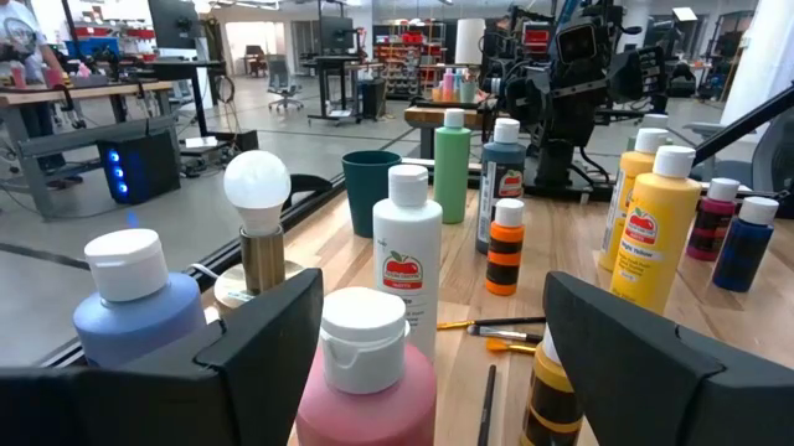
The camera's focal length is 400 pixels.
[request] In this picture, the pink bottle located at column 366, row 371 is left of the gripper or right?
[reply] left
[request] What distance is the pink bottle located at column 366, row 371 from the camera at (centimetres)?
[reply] 13.3 cm
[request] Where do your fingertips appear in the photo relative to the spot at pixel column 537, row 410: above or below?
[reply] above
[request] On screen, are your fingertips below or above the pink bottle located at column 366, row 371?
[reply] above
